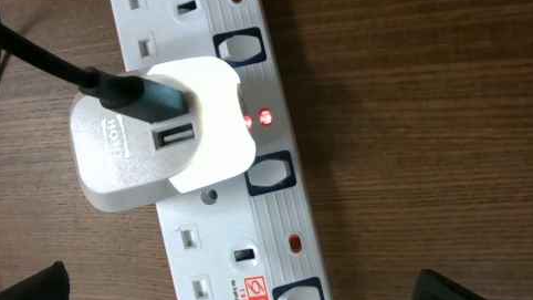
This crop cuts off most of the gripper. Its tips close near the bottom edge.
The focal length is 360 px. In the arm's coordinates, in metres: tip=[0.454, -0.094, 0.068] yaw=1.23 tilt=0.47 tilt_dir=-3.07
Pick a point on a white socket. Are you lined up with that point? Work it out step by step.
White socket: pixel (227, 278)
Where the gripper would land: (267, 239)
Offset right in the picture ~ -0.017 m
Offset up in the picture ~ -0.017 m
Picture right, in the arm's axes = (cos(yaw), sin(yaw)) = (cos(1.23), sin(1.23)) = (0.334, 0.942)
Picture up, in the arm's axes = (-sin(yaw), cos(yaw)) = (-0.942, 0.334)
Move = offset right * picture right + offset up * picture up = -0.017 * (0.334, 0.942) + (-0.017) * (-0.942, 0.334) = (0.010, -0.022) m
New position = tip + move = (0.454, -0.094) + (0.010, -0.022) = (0.464, -0.116) m
Distance to move = sqrt(0.010**2 + (-0.022)**2) = 0.024 m
Lined up (within 0.02 m)? 0.024 >= 0.02, so no
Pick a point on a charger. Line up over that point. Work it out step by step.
Charger: pixel (150, 138)
Where the gripper would land: (267, 239)
Offset right in the picture ~ -0.035 m
Offset up in the picture ~ 0.041 m
Picture right, in the arm's axes = (cos(yaw), sin(yaw)) = (cos(1.23), sin(1.23)) = (0.334, 0.942)
Picture up, in the arm's axes = (-sin(yaw), cos(yaw)) = (-0.942, 0.334)
Move = offset right * picture right + offset up * picture up = -0.035 * (0.334, 0.942) + 0.041 * (-0.942, 0.334) = (-0.050, -0.019) m
New position = tip + move = (0.454, -0.094) + (-0.050, -0.019) = (0.404, -0.113) m
Distance to move = sqrt((-0.050)**2 + (-0.019)**2) = 0.053 m
Already lined up (within 0.02 m)? 0.053 >= 0.02, so no
